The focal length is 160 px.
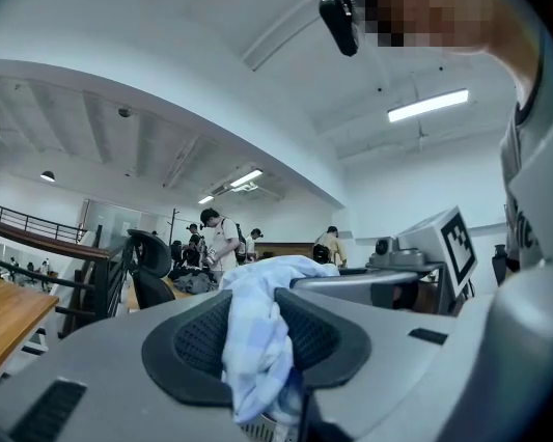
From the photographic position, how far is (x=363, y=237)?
299.0 cm

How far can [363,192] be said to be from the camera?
120.96 inches

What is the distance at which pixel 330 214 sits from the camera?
3.574 m

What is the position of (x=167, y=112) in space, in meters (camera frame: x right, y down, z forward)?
(-0.844, -0.878, 0.909)

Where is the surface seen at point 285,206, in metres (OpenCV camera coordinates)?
(0.265, -0.393, 4.385)

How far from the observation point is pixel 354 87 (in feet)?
5.904

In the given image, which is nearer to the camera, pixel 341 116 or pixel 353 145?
pixel 341 116

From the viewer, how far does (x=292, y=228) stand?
414.4 cm

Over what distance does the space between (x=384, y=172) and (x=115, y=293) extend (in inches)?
182.88

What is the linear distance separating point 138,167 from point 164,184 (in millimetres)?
1104

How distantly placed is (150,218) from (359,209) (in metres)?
6.528

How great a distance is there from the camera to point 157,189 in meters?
4.721

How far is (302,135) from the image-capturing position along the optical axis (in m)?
2.185

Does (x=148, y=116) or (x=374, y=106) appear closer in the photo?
(x=374, y=106)

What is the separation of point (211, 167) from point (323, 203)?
3.208 metres

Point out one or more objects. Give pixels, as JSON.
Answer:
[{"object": "cloth", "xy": [259, 340]}]

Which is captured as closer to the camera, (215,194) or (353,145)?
(353,145)

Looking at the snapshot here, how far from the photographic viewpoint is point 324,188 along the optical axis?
2.445 metres
